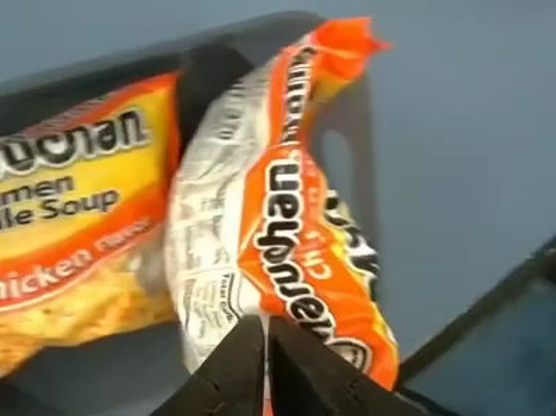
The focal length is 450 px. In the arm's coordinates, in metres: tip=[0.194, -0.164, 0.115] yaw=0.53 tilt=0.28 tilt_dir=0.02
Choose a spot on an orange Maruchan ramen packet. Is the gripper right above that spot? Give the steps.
Orange Maruchan ramen packet: at (268, 251)
Going straight down, the gripper lands at: (182, 180)
Error right in the image: about 0.004 m
Error up in the image: about 0.016 m (measured parallel to the ground, though from here the point appears below the landing spot)
Image right, in the arm's axes = (cos(yaw), sin(yaw)) = (cos(0.53), sin(0.53)) = (0.863, 0.506)
Image up, in the arm's axes = (-sin(yaw), cos(yaw)) = (-0.506, 0.863)
Move = error right * image right + error up * image up = 0.004 * (0.863, 0.506) + 0.016 * (-0.506, 0.863) = (-0.005, 0.016) m
Goal = tip + move = (0.194, -0.164) + (-0.005, 0.016) = (0.189, -0.148) m
Length of the move = sqrt((-0.005)^2 + 0.016^2) = 0.017 m
Lined up (within 0.02 m)? 0.017 < 0.02, so yes
